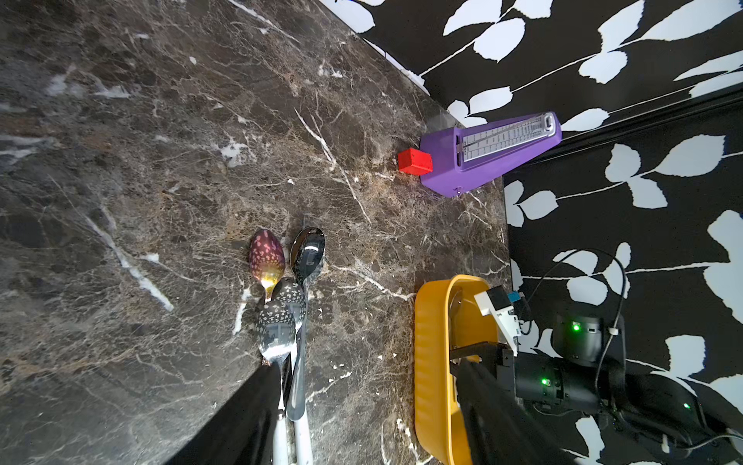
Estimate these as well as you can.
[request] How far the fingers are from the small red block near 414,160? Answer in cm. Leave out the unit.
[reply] 36.4
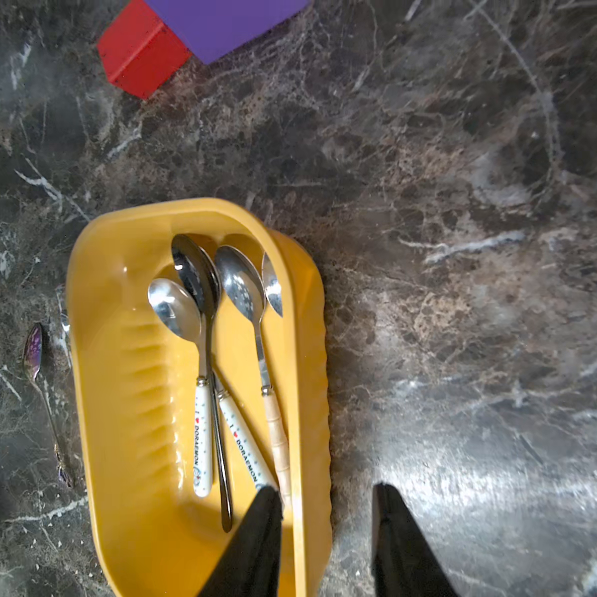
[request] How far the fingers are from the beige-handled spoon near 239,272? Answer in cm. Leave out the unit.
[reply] 14.4
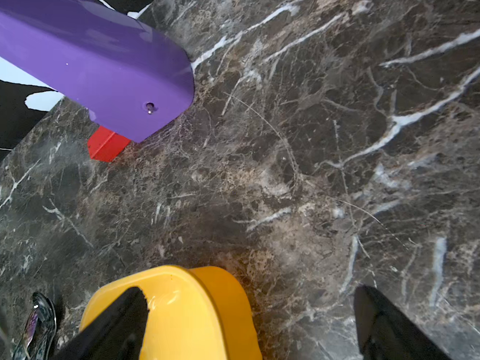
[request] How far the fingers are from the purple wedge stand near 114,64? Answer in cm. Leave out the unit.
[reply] 21.9
